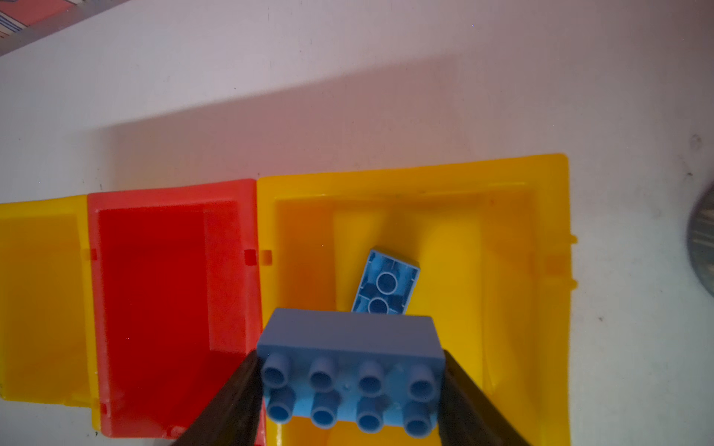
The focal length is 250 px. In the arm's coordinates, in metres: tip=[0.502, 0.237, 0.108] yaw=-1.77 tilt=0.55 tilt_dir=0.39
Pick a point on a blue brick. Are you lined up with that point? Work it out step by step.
Blue brick: pixel (349, 339)
Where the gripper would land: (341, 364)
Gap right in the image ~ 0.006 m
Gap up in the image ~ 0.014 m
Image right, in the arm's axes = (cos(yaw), sin(yaw)) = (cos(-1.77), sin(-1.77)) = (-0.198, -0.980)
Image up, in the arm's axes = (-sin(yaw), cos(yaw)) = (0.980, -0.198)
Move = gap right * image right + gap up * image up = 0.006 * (-0.198, -0.980) + 0.014 * (0.980, -0.198) = (0.013, -0.009) m
New position = tip + move = (0.502, 0.237) + (0.013, -0.009) = (0.515, 0.228) m
Length of the move = sqrt(0.013**2 + (-0.009)**2) = 0.016 m
Lined up (within 0.02 m)? 0.016 < 0.02, so yes
